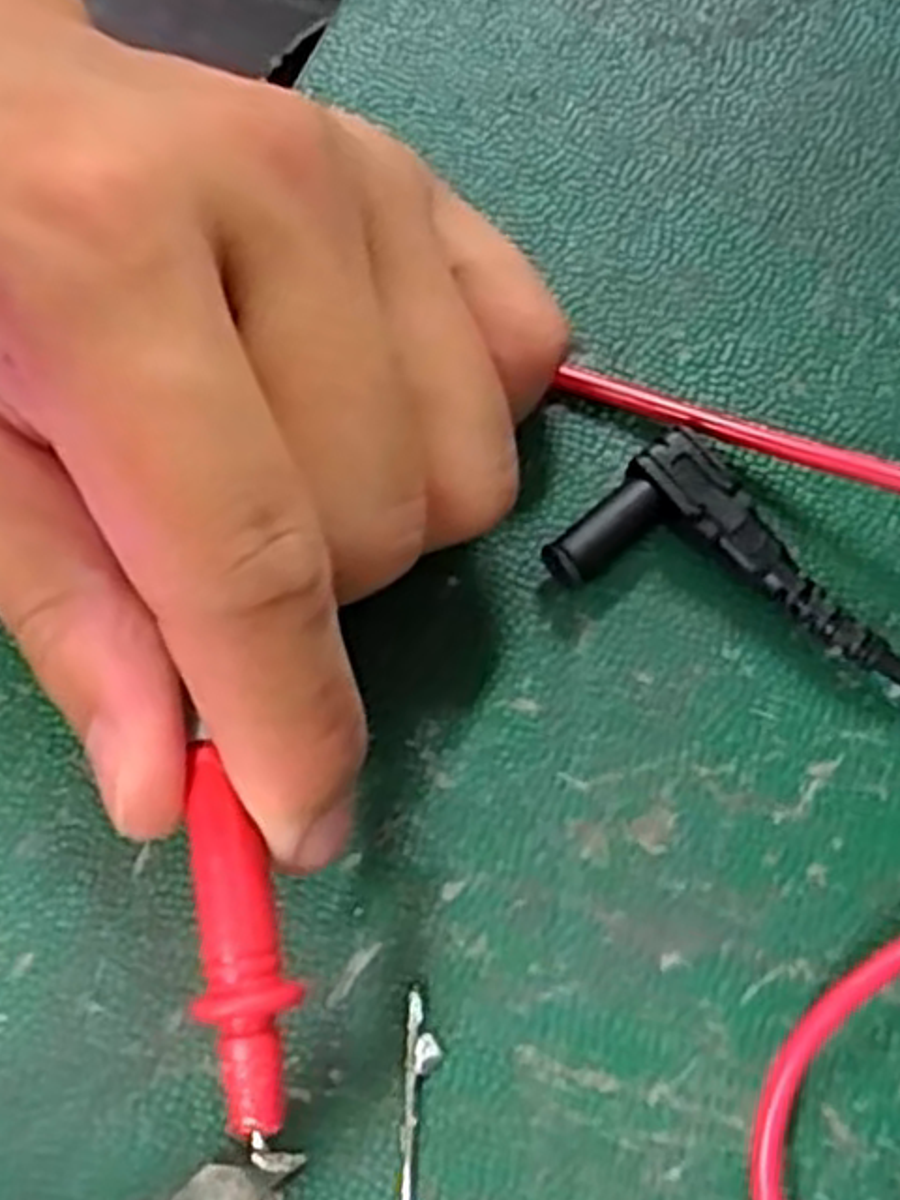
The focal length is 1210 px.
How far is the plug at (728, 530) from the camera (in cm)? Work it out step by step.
Endpoints: (647, 447), (871, 669)
Physical span ≈ 4.7 cm
Span in pixels = √((871 - 647)² + (669 - 447)²) = 315 px
Depth = focal length × physical span / span in pixels = 1210 × 4.7 / 315 = 18.1 cm
